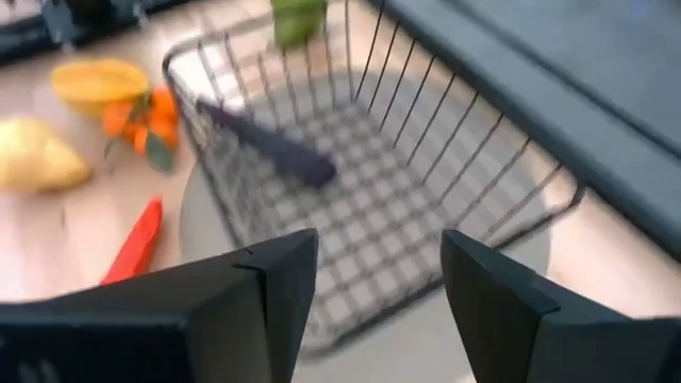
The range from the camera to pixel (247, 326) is 5.5 cm.
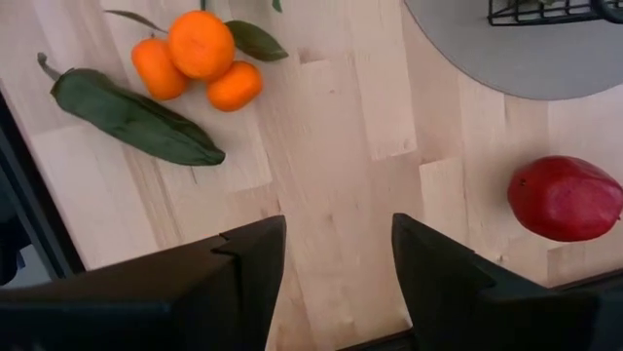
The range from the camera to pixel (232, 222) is 29.8 cm.
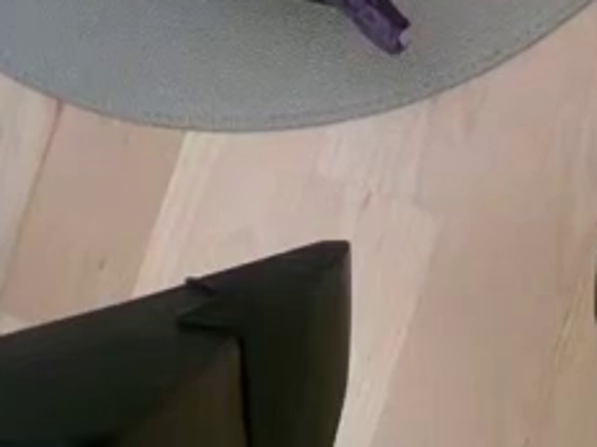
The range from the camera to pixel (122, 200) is 32.1 cm.
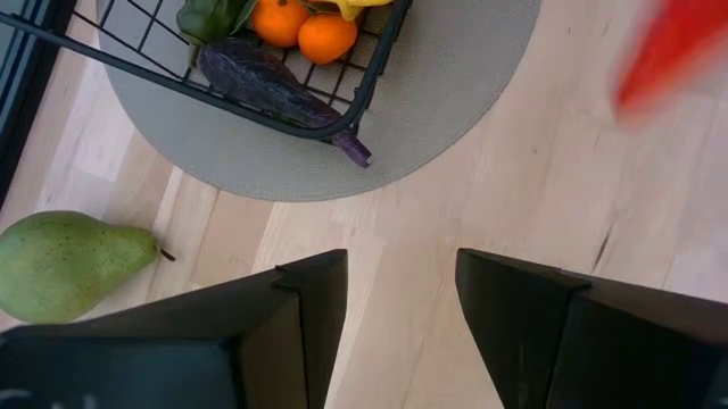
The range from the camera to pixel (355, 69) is 31.2 cm.
